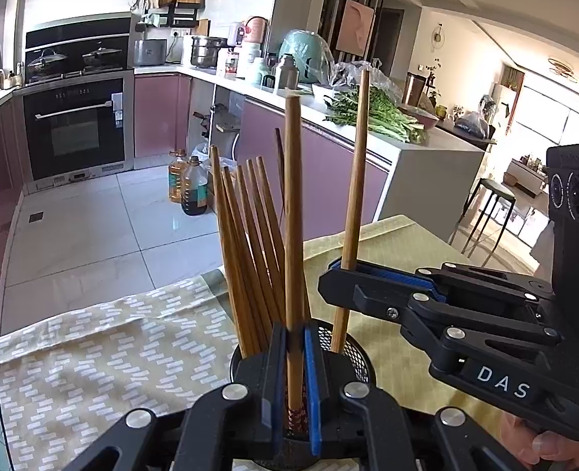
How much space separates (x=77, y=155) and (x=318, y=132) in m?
1.884

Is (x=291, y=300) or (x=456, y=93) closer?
(x=291, y=300)

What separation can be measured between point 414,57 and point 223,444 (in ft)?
15.995

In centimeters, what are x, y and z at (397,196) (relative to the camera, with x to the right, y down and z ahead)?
(29.0, -10.6, 80.2)

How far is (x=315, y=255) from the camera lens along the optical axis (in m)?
0.415

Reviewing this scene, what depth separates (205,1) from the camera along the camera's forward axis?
6.870 feet

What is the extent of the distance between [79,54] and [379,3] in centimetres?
346.8

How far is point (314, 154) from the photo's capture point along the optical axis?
97.2 centimetres

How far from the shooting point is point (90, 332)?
0.251 metres

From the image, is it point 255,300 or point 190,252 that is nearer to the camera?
point 255,300

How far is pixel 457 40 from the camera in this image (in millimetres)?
3928

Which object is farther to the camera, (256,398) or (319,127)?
(319,127)

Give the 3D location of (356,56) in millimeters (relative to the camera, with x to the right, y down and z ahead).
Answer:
(808, -2197, 3322)

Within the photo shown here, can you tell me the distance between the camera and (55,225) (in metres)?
1.495

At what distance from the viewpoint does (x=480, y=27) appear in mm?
3789

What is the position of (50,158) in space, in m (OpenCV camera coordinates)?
(-1.708, -0.573, 1.712)

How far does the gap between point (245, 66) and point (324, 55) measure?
0.443 metres

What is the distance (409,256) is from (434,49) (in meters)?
4.873

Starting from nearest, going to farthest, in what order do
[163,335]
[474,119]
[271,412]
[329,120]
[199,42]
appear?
1. [271,412]
2. [163,335]
3. [329,120]
4. [199,42]
5. [474,119]

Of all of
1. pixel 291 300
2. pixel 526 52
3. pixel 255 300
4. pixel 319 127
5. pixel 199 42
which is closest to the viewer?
pixel 291 300

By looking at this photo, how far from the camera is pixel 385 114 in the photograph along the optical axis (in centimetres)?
81.6

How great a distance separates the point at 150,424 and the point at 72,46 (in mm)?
2603

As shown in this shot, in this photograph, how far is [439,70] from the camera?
13.404 ft
